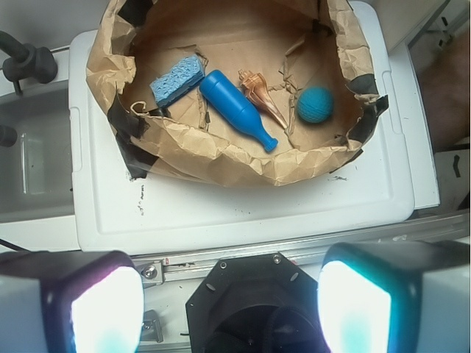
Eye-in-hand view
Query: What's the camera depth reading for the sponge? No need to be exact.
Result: The camera is 0.27 metres from the sponge.
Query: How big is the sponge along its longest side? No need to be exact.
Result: I'd say 0.07 metres.
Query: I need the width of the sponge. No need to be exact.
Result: Looks like 0.03 metres.
